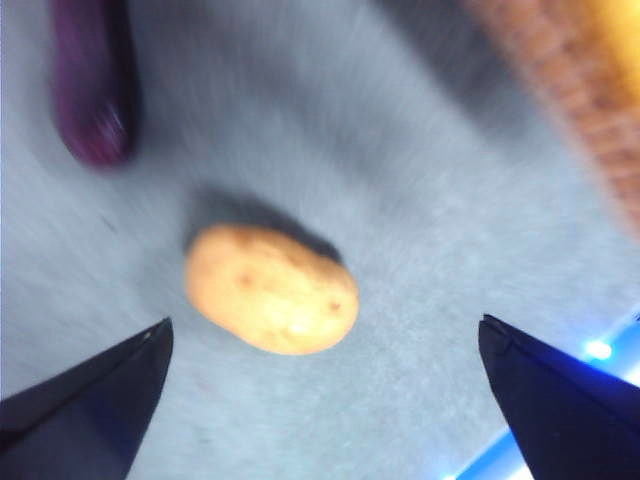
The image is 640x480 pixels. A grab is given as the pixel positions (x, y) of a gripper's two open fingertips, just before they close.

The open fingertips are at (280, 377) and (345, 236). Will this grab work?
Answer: Yes

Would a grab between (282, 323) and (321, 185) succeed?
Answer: No

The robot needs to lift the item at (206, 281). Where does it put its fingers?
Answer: [[237, 353], [308, 224]]

